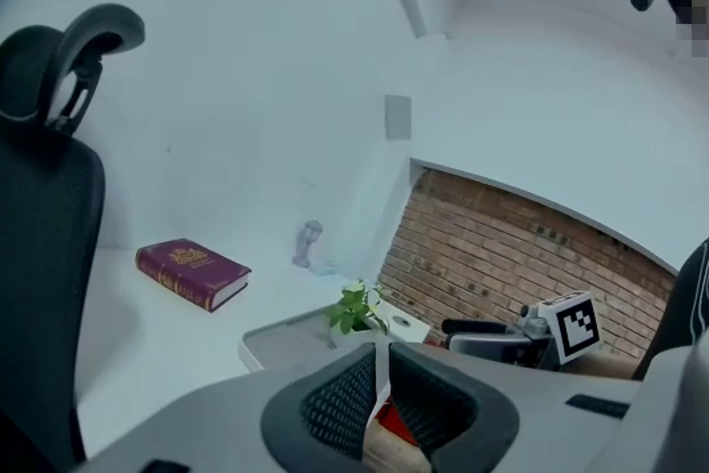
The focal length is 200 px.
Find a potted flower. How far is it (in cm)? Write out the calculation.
Location: (355, 320)
Endpoints: (328, 318), (376, 309)
Span in the image = √((376 - 328)² + (318 - 309)²) = 49 px
Physical span ≈ 8.4 cm
Distance = focal length × physical span / span in the image = 200 × 8.4 / 49 = 34.3 cm
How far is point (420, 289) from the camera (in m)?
1.073
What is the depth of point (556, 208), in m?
0.743
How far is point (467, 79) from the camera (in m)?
0.858
